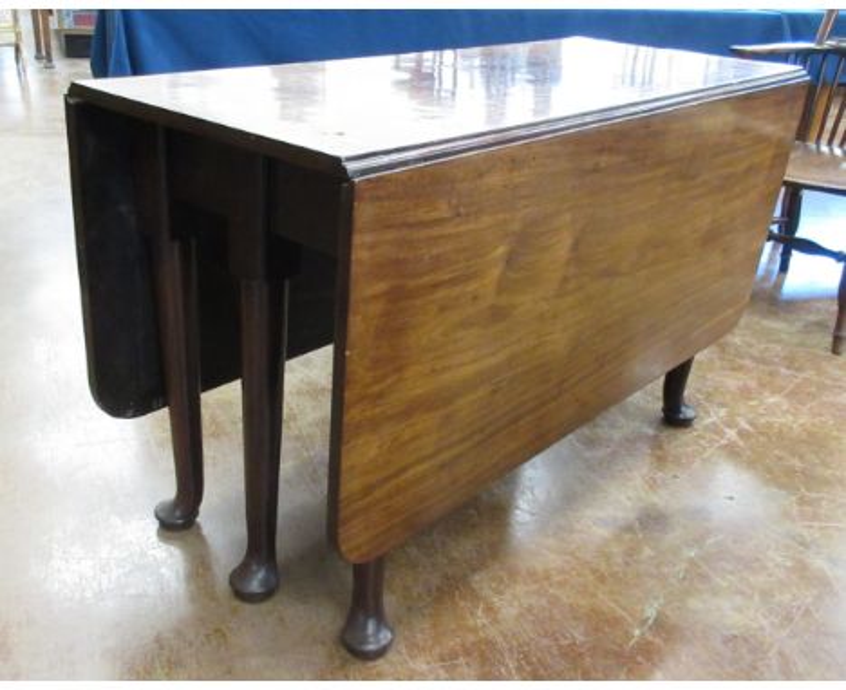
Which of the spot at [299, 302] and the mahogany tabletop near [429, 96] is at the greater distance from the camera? the spot at [299, 302]
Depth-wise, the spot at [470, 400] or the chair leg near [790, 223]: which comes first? the spot at [470, 400]
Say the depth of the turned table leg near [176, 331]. about 2.19m
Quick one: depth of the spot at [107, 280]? about 2.13m
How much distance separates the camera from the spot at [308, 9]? about 3.52m
